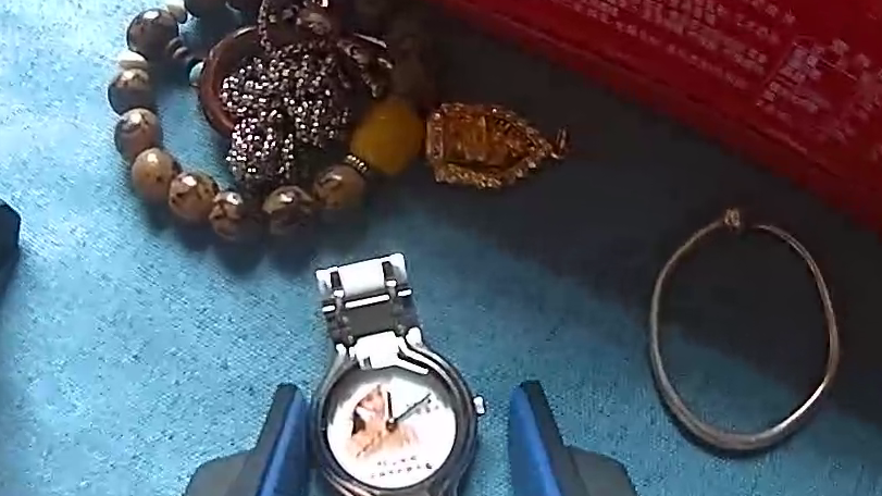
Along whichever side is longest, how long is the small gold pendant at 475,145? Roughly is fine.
~29 millimetres

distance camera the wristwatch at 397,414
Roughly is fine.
~114 millimetres

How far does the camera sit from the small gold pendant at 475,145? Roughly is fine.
~131 millimetres

